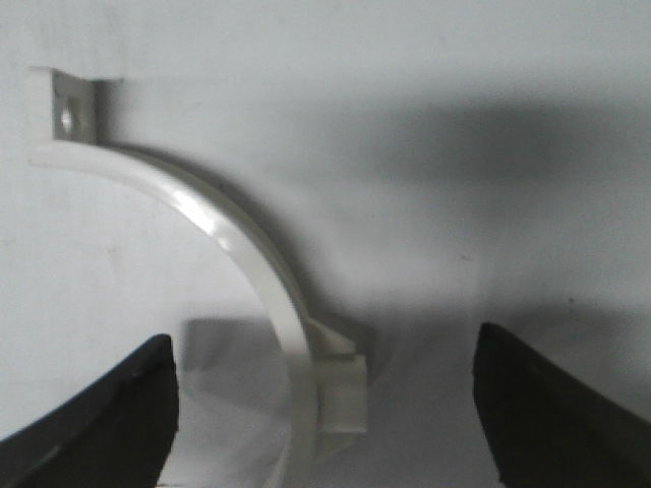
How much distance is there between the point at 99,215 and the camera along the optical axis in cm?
13.4

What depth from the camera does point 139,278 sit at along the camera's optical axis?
13.6 cm

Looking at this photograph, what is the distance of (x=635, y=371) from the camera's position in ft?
0.46

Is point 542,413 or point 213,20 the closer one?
point 542,413

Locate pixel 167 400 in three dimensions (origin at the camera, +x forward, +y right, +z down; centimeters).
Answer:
(10.5, -3.2, 3.5)

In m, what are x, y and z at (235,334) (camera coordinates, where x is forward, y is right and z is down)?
(0.138, -0.024, 0.028)

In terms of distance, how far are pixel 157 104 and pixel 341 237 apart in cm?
6.0

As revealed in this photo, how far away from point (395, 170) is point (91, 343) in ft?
0.31

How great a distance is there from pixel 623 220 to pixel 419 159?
5.8 cm

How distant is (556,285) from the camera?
0.14 meters

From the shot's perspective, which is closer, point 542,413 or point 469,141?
point 542,413

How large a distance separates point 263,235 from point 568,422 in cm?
8.0

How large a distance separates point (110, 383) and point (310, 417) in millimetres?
50

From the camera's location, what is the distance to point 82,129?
0.12 metres

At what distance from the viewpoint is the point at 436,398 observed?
0.461 feet

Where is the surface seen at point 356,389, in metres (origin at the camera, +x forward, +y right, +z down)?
(0.124, 0.008, 0.039)

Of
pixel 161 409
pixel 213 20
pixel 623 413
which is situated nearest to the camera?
pixel 623 413

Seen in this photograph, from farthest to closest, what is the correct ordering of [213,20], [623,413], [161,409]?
[213,20] > [161,409] > [623,413]

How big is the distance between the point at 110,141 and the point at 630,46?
0.14m

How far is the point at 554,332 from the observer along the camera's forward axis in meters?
0.14

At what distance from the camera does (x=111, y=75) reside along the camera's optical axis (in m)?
0.13

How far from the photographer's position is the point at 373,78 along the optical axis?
0.434 ft

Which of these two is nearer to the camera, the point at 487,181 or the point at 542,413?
the point at 542,413
